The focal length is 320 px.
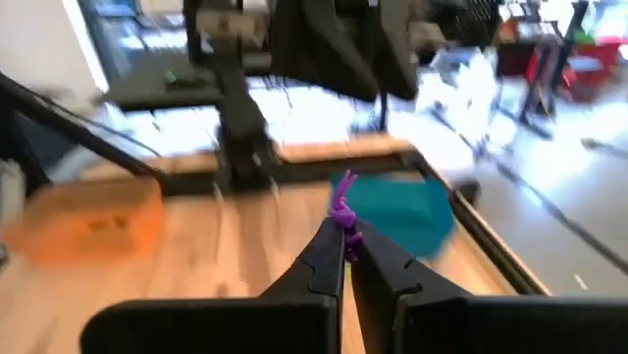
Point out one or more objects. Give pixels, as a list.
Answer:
- purple Halloween decoration (342, 205)

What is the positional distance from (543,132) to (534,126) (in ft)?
0.371

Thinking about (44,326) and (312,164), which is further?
(312,164)

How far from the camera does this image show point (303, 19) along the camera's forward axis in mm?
172

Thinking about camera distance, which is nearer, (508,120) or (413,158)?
(413,158)

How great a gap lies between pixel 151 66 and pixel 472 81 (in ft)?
10.001

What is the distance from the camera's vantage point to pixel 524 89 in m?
3.309

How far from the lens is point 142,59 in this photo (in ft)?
4.038

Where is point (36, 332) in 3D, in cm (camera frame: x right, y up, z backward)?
(-34.6, -19.0, -38.5)

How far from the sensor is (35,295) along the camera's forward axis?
429mm

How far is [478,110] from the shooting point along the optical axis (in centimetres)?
318.2

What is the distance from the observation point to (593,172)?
2.273m

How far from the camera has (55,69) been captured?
108.51 inches

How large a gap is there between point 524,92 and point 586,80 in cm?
97.3

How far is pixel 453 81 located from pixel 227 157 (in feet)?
10.633

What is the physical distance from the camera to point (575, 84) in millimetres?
3393

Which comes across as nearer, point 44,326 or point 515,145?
point 44,326

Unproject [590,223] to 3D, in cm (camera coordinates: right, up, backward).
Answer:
(156.2, -27.2, -182.5)
